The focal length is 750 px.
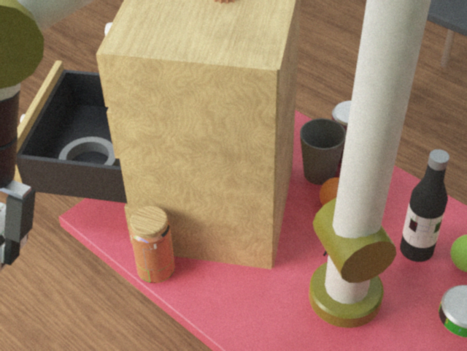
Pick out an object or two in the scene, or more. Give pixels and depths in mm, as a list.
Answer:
- cup (319, 159): 1390 mm

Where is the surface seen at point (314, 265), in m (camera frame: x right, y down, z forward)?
(0.144, 0.158, 1.316)

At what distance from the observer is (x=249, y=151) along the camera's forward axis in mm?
1117

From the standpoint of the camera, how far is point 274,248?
1.28 metres

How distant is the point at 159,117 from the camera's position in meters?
1.10

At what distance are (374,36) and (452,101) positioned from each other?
5.916 ft

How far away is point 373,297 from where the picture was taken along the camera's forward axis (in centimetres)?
122.3

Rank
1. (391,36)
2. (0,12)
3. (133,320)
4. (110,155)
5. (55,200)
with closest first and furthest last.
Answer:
1. (0,12)
2. (391,36)
3. (110,155)
4. (133,320)
5. (55,200)

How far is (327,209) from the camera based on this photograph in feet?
3.76

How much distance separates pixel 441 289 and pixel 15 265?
1.28 m

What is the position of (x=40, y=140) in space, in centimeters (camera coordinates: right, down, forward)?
(-34.2, -6.1, 132.1)

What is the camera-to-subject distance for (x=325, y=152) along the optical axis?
4.504 feet

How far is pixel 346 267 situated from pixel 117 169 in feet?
1.32

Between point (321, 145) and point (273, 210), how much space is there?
11.88 inches

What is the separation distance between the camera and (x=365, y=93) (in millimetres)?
920

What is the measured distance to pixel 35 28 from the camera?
2.245 ft

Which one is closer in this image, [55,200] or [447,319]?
[447,319]
